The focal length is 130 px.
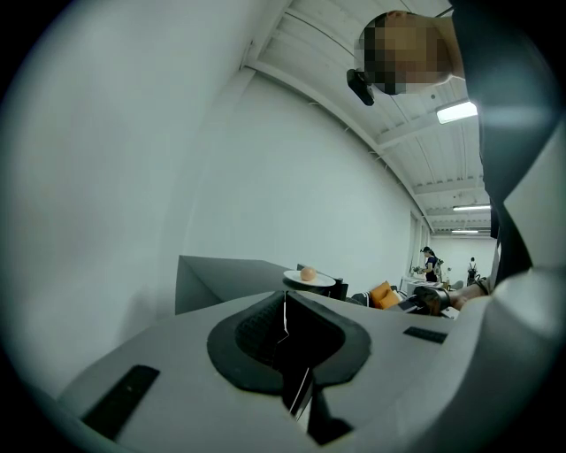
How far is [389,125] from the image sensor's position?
1.221 meters

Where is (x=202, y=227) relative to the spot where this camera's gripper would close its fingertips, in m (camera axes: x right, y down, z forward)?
(-0.520, -0.039, 0.653)

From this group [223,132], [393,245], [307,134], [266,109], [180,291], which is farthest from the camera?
[393,245]

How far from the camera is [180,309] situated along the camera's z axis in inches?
11.33

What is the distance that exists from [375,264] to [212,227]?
1910 millimetres

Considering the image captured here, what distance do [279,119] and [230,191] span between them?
0.813m

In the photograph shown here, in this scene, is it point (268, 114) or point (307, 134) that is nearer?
point (268, 114)

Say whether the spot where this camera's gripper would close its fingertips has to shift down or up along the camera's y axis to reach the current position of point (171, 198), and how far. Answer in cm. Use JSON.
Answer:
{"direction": "up", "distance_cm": 21.5}

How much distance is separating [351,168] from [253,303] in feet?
5.538

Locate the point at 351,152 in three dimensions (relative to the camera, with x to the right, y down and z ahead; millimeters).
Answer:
(823, -887, 1402)

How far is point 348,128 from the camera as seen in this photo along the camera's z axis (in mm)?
1420

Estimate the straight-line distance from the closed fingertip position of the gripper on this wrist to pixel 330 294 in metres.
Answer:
0.373

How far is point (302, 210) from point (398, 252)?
2122mm

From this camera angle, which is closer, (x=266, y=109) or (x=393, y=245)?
(x=266, y=109)

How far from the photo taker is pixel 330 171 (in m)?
1.237

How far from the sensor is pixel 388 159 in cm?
158.8

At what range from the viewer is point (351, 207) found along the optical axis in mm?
1351

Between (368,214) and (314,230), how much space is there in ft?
2.871

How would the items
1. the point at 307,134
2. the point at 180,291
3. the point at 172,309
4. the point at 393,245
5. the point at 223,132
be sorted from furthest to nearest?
the point at 393,245 → the point at 307,134 → the point at 223,132 → the point at 172,309 → the point at 180,291

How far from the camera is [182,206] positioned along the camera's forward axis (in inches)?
27.31

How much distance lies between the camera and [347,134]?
139.3 cm

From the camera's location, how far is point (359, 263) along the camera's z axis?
1.393 m

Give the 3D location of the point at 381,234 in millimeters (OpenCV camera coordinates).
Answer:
(1366, 132, 1619)

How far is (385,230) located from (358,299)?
1.049m

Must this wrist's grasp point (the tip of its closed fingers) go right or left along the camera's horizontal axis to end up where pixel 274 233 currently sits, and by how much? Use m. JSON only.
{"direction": "left", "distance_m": 0.075}

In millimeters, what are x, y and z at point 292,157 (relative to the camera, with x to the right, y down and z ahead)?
(73, -583, 1060)

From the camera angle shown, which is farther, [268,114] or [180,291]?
[268,114]
